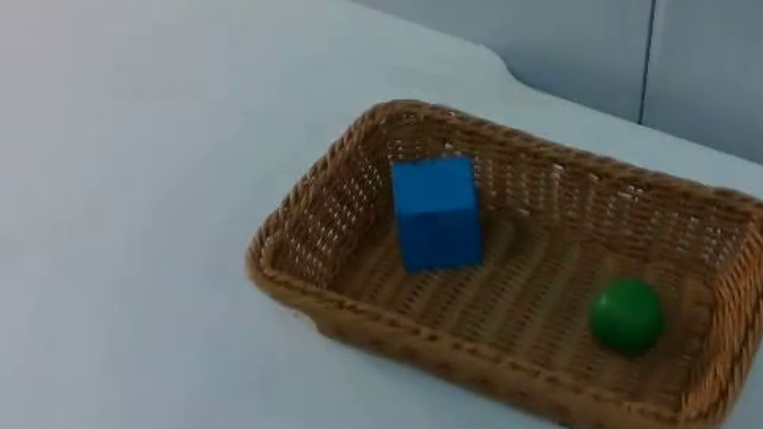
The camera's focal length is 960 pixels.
Guess the length of the basket at x=487, y=357. In cm, please. Number only.
Answer:
29.2
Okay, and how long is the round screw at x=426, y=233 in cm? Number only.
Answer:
Can't see any round screw.
